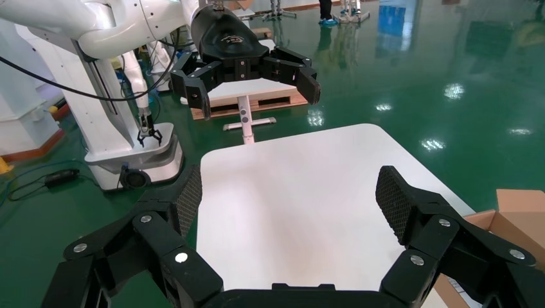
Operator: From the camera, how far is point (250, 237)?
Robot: 560 mm
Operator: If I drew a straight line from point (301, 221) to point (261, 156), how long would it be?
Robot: 266 mm
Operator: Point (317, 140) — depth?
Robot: 861 mm
